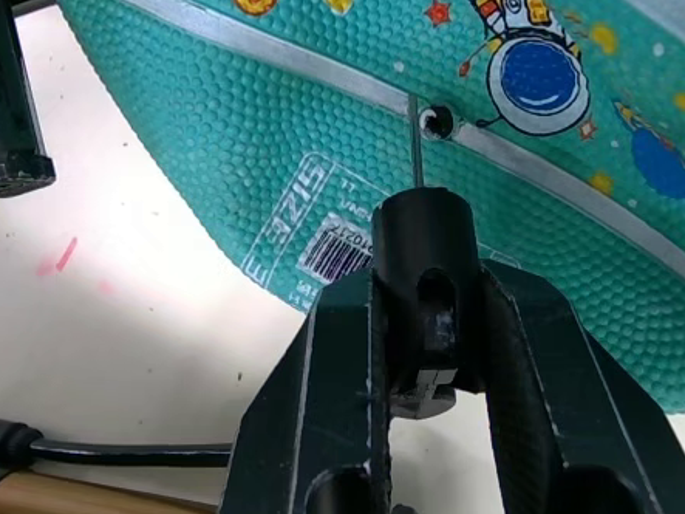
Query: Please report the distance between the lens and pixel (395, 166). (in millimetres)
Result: 135 millimetres
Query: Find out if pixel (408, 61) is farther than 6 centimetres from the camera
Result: yes
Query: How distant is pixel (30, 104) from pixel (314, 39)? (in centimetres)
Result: 6.0 centimetres
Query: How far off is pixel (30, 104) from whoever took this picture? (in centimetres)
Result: 12.4 centimetres
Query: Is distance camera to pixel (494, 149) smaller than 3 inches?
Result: no
